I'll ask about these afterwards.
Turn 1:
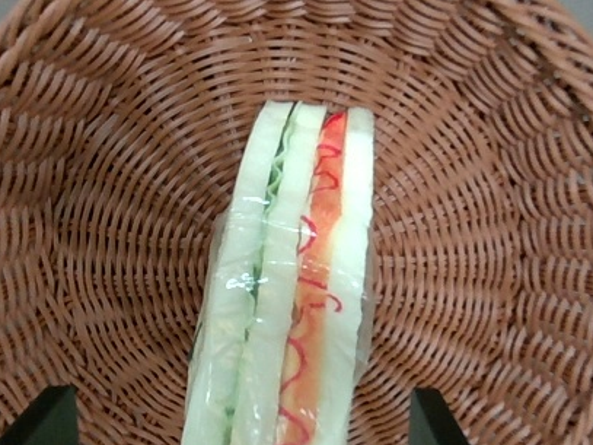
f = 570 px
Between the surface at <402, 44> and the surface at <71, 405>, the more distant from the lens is the surface at <402, 44>.
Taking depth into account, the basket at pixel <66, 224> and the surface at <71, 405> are 0.13 m apart.
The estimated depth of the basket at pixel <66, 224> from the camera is 0.26 m.
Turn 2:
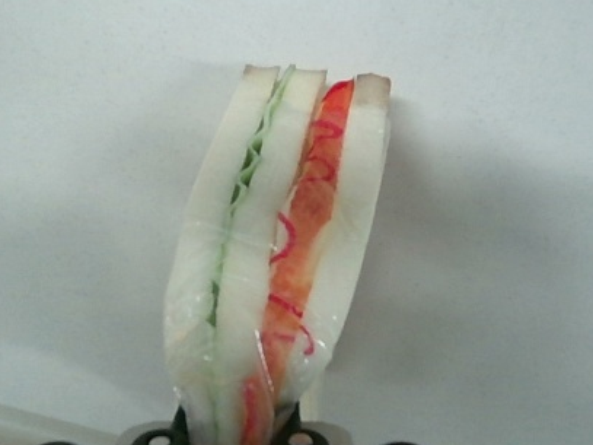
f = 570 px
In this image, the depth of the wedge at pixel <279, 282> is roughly 0.13 m.
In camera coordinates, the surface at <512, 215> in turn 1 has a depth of 0.26 m.
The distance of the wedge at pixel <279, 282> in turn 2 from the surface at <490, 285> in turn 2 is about 0.13 m.
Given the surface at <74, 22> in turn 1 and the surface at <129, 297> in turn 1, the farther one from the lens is the surface at <129, 297> in turn 1.
